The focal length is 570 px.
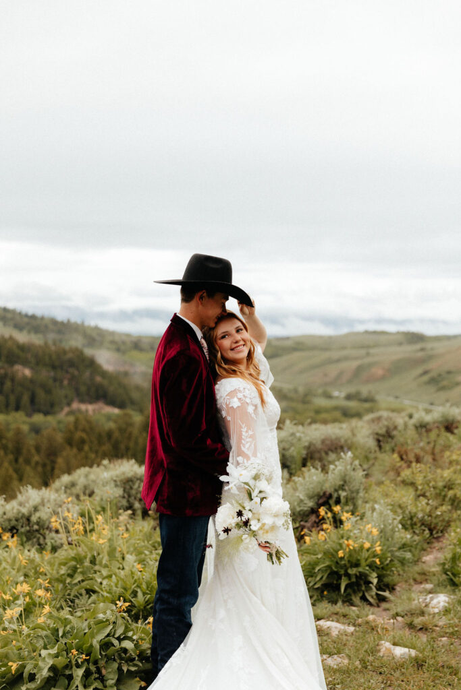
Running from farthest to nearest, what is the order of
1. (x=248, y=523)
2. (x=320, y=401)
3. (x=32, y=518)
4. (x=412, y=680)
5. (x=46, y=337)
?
(x=46, y=337) > (x=320, y=401) > (x=32, y=518) > (x=412, y=680) > (x=248, y=523)

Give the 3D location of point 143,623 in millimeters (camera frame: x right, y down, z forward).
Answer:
(-636, 2039, 4133)

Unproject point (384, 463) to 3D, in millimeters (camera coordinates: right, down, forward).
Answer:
(2698, 2076, 9914)

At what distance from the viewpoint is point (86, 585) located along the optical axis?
488 cm

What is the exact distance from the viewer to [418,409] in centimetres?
1287

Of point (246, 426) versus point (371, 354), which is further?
point (371, 354)

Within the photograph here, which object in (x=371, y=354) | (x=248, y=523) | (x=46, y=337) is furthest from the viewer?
(x=371, y=354)

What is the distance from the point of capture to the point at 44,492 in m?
7.71

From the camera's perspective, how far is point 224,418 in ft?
10.2

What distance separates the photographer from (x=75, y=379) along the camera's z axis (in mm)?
25859

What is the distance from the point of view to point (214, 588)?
10.5ft

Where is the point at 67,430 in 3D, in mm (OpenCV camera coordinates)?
(-3964, 2081, 13781)

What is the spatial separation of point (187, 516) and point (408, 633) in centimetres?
254

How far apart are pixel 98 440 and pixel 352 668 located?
9925 mm

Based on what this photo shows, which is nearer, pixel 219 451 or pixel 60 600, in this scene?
pixel 219 451

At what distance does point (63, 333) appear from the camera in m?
39.8

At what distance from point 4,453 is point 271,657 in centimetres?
1227

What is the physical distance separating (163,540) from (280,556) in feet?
2.11

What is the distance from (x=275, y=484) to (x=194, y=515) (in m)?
0.54

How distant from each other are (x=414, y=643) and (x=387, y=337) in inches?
2099

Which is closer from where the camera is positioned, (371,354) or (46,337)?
(46,337)

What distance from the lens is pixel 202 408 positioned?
2.94m

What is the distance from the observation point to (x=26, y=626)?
3895 millimetres
